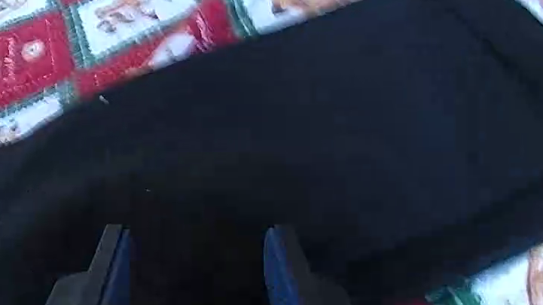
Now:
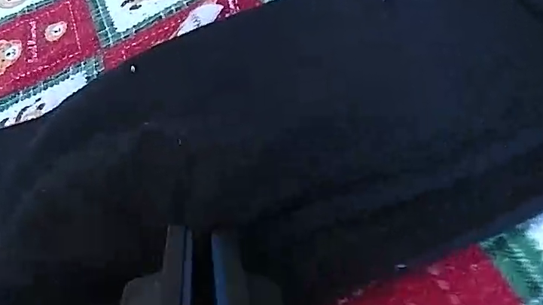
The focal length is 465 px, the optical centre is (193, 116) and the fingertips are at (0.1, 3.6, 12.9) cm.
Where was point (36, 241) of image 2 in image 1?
[9, 266]
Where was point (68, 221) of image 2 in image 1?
[39, 249]
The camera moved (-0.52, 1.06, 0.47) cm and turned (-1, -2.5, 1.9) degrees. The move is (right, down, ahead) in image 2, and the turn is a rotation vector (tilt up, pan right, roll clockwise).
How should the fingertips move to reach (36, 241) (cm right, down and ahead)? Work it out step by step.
In image 1: (9, 266)
Lens distortion: too large to triangulate
Estimated depth: about 15.7 cm
Right of the camera: about -5.7 cm
Down from the camera: about 4.5 cm
Offset = (right, down, depth) - fingertips = (-5.7, 4.5, 15.7) - (0.1, 3.6, 12.9) = (-5.8, 0.9, 2.8) cm
Would the fingertips close on that exact spot? no
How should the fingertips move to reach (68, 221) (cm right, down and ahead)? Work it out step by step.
In image 1: (39, 249)
Lens distortion: too large to triangulate
Estimated depth: about 15.5 cm
Right of the camera: about -4.4 cm
Down from the camera: about 3.7 cm
Offset = (right, down, depth) - fingertips = (-4.4, 3.7, 15.5) - (0.1, 3.6, 12.9) = (-4.5, 0.1, 2.6) cm
Would the fingertips close on that exact spot? no
